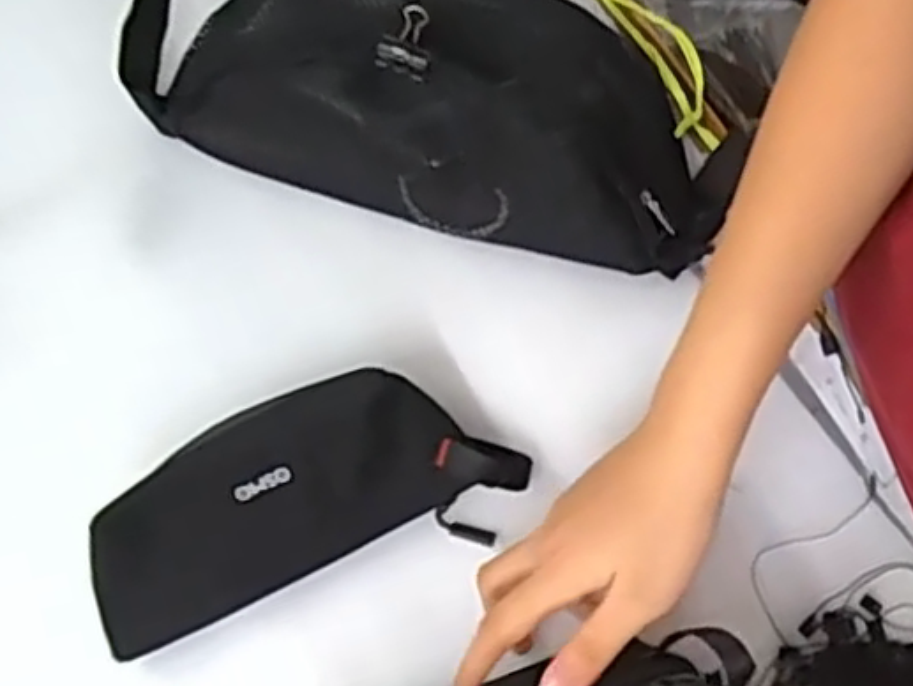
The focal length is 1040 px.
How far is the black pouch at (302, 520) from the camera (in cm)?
50.6
